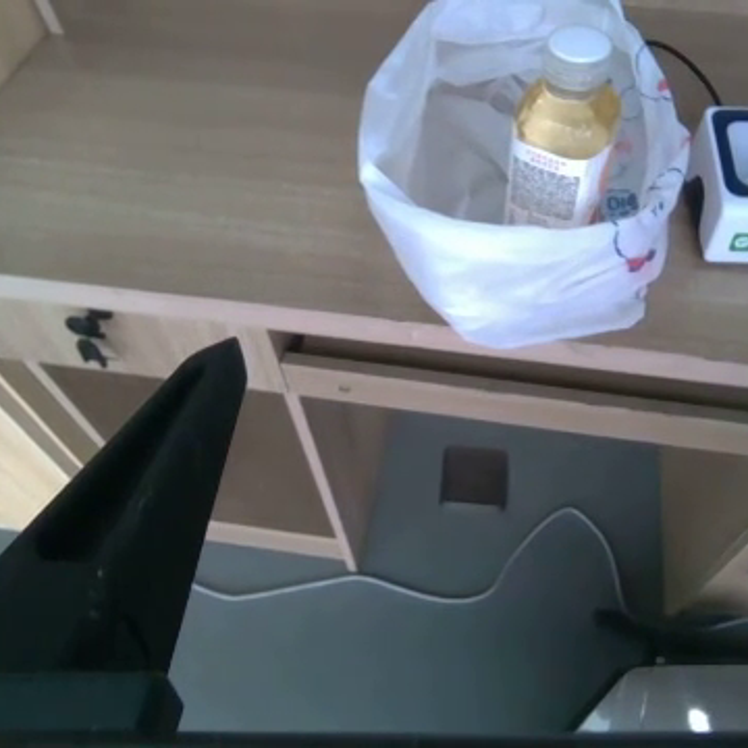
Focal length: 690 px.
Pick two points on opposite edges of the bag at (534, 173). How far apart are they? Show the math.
Physical size ≈ 22.1 cm
Opposite edges: (360, 173), (684, 173)
Size in the image = 684 − 360 = 324 px
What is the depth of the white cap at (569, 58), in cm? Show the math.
Physical size ≈ 3.5 cm
Opposite edges: (545, 58), (607, 58)
Size in the image = 607 − 545 = 62 px
Distance = focal length × physical size ÷ size in the image = 690 × 3.5 ÷ 62 = 39.0 cm
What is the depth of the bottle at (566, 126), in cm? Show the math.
Physical size ≈ 6.1 cm
Opposite edges: (514, 121), (615, 132)
Size in the image = √((615 − 514)² + (132 − 121)²) = 102 px
Distance = focal length × physical size ÷ size in the image = 690 × 6.1 ÷ 102 = 41.3 cm
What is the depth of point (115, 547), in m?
0.082
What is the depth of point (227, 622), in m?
1.065
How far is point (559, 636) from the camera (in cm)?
104.3
